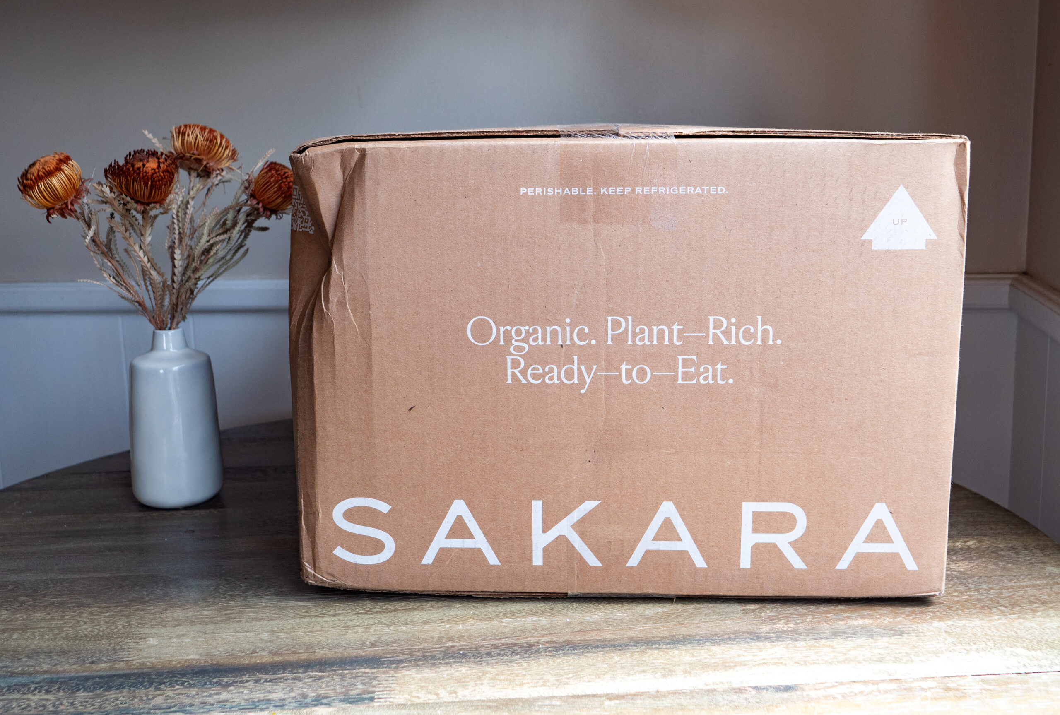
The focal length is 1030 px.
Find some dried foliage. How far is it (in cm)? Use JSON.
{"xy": [156, 199], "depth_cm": 76.6}
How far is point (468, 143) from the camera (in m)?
0.638
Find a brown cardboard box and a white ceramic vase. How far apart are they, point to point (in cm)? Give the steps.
Brown cardboard box: pixel (625, 360), depth ≈ 65.1 cm
White ceramic vase: pixel (174, 425), depth ≈ 81.7 cm
Gap across the image ≈ 34.5 cm
Depth gap = 81.7 - 65.1 = 16.6 cm
Total distance = √(gap across the image² + depth gap²) = √(34.5² + 16.6²) = 38.3 cm
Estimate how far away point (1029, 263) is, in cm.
107.1
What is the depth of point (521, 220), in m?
0.642
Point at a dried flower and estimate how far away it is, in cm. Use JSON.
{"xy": [143, 176], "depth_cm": 75.3}
